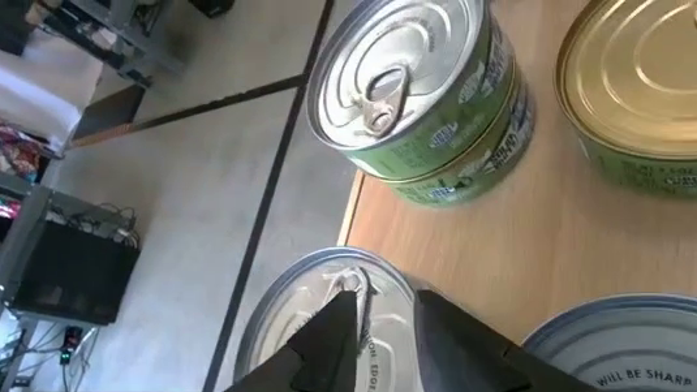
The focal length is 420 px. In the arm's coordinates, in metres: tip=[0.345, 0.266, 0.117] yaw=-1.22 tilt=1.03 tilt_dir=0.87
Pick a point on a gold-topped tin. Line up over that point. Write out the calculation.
Gold-topped tin: at (674, 78)
Spot straight below the gripper: (512, 362)
Offset right in the picture ≈ 0.079 m
Offset up in the picture ≈ 0.070 m
Picture right, in the arm's axes = (cos(yaw), sin(yaw)) = (cos(-1.22), sin(-1.22)) = (0.344, -0.939)
Picture up, in the arm's axes = (-sin(yaw), cos(yaw)) = (0.939, 0.344)
Move = offset right · picture right + offset up · picture up = 0.079 · (0.344, -0.939) + 0.070 · (0.939, 0.344) = (0.093, -0.050) m
Goal = tip + move = (0.345, 0.266) + (0.093, -0.050) = (0.438, 0.216) m
Distance to move = √(0.093² + (-0.050)²) = 0.106 m
Lined up before moving (within 0.02 m)? 0.106 ≥ 0.02, so no
